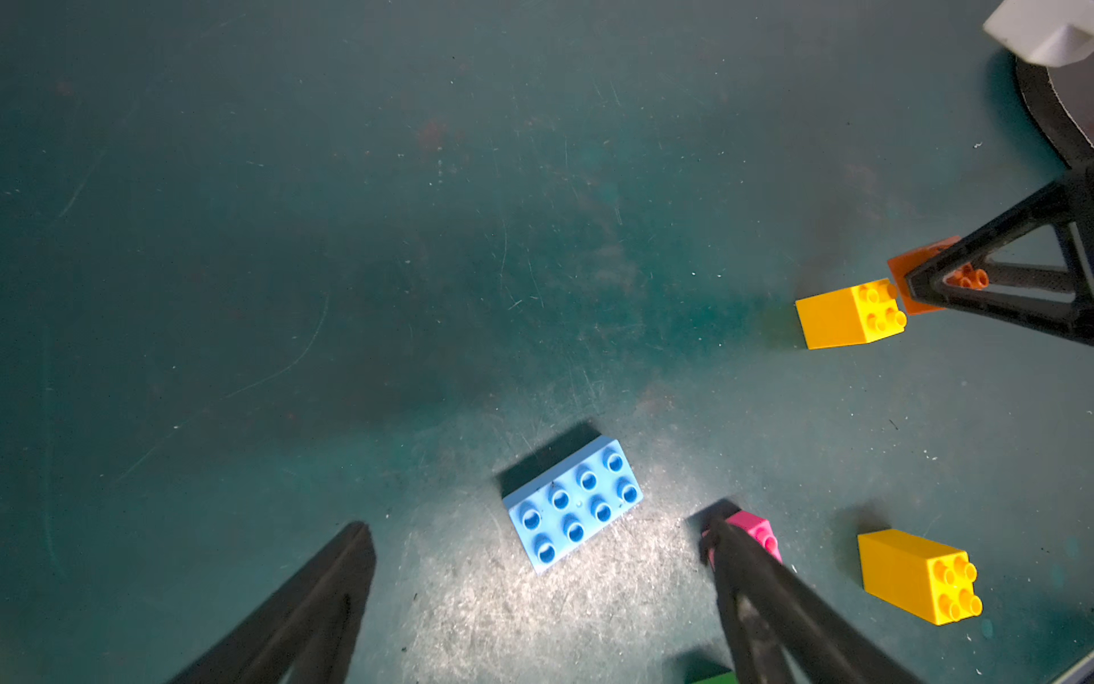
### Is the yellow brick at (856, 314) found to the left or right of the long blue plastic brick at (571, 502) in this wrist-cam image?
Right

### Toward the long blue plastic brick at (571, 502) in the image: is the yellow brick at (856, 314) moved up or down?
Down

